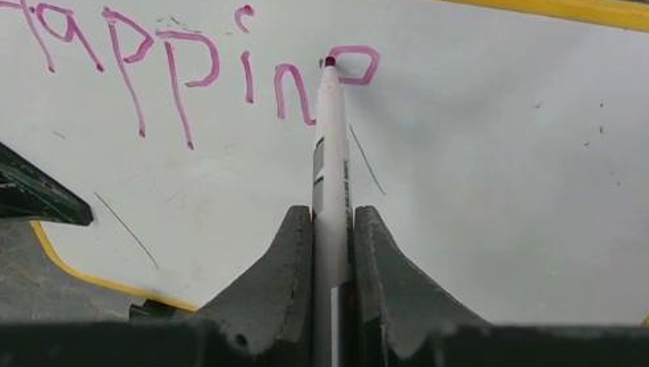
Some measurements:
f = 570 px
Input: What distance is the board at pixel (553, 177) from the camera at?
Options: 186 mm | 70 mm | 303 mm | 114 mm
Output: 186 mm
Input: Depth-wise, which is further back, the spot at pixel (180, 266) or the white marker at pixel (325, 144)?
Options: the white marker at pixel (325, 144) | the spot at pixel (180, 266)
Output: the spot at pixel (180, 266)
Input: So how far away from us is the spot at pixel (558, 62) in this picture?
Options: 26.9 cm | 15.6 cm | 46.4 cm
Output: 15.6 cm
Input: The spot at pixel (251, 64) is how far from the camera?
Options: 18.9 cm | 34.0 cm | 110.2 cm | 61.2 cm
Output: 18.9 cm
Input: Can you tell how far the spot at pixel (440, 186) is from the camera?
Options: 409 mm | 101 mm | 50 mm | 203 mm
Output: 203 mm
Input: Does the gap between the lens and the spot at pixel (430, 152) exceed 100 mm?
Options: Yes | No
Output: Yes
